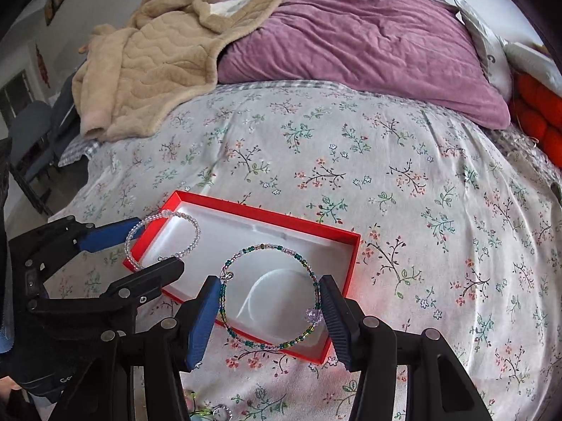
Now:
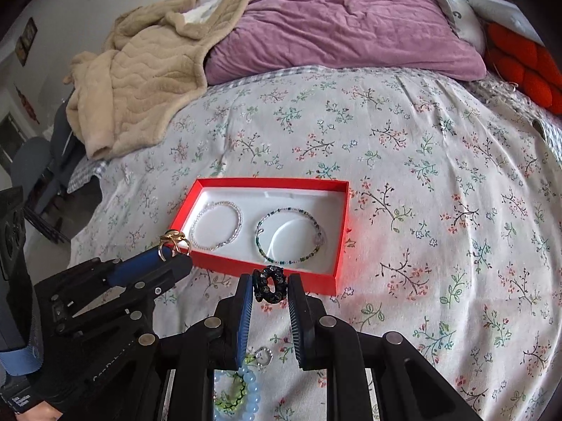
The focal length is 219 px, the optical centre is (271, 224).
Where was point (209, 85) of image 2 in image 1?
[219, 83]
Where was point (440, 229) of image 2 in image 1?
[447, 300]
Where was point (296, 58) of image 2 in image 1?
[317, 71]
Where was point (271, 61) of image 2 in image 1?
[289, 69]
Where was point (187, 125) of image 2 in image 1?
[184, 122]
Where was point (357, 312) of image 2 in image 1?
[337, 387]
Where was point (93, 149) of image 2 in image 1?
[87, 127]
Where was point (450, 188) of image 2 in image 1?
[464, 251]
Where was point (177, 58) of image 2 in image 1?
[191, 48]
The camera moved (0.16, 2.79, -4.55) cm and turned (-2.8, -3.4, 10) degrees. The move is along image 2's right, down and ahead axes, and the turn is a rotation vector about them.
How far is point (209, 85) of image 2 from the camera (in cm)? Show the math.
In image 1: (219, 83)
Lens distortion: too large to triangulate
Depth ≈ 56.5 cm
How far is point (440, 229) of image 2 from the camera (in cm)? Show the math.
In image 1: (447, 300)
Lens distortion: too large to triangulate
Depth ≈ 18.4 cm
